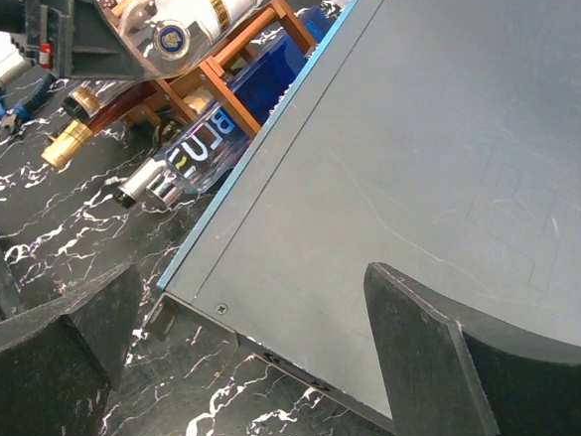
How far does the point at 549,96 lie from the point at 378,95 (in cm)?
10.6

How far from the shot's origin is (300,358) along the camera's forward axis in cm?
19.9

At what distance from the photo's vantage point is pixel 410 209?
23.6 cm

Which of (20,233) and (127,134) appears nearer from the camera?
(20,233)

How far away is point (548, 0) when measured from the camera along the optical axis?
12.45 inches

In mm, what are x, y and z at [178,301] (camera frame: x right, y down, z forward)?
(-55, 40, 206)

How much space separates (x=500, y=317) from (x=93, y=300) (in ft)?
0.613

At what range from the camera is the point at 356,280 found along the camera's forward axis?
217 millimetres

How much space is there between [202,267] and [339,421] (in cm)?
34.4

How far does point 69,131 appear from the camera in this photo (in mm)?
497

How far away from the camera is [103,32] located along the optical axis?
1.164 feet

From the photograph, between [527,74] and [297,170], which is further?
[527,74]

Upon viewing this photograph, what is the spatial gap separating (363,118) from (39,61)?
0.878 feet

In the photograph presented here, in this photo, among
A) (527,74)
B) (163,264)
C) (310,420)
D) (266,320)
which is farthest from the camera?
(163,264)

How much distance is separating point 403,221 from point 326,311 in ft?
0.213

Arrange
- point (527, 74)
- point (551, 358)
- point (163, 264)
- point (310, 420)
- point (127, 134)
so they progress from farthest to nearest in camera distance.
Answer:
point (127, 134)
point (163, 264)
point (310, 420)
point (527, 74)
point (551, 358)

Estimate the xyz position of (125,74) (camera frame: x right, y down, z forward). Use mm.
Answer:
(-153, -133, 387)

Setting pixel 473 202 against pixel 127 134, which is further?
pixel 127 134

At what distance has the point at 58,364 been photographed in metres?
0.085

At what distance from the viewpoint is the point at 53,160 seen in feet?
1.605

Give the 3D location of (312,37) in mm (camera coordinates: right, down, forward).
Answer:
(23, -200, 478)

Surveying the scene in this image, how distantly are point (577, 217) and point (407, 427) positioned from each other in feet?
0.613

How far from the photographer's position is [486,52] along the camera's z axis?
291 mm
